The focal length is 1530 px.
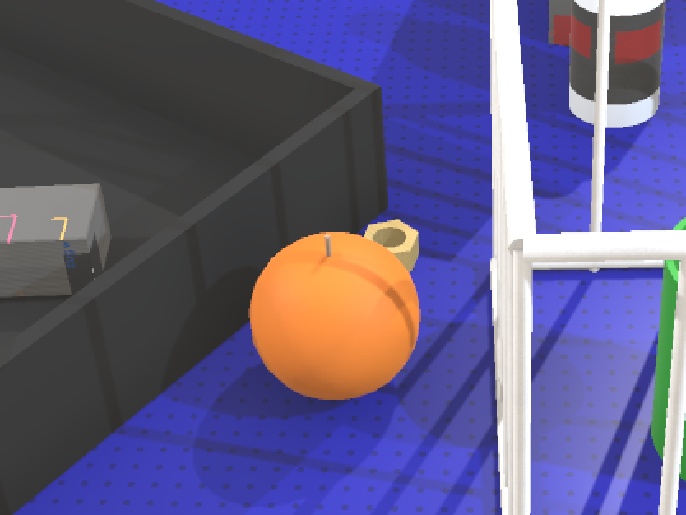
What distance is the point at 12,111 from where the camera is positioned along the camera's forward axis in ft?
2.918

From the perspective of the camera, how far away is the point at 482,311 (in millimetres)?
729

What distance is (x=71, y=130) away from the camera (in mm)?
869

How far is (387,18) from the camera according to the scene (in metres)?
0.947

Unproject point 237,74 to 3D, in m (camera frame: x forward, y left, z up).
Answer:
(0.806, 0.056, 0.096)

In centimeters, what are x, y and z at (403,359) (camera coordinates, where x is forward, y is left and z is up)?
(66.9, -2.6, -4.4)

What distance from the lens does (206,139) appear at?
853 millimetres

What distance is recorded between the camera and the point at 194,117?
2.796ft

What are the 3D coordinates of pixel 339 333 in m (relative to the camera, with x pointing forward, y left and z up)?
(0.644, 0.001, -0.032)

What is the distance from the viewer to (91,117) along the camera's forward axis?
878 mm

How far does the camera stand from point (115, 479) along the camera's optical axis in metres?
0.661

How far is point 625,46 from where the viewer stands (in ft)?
2.648
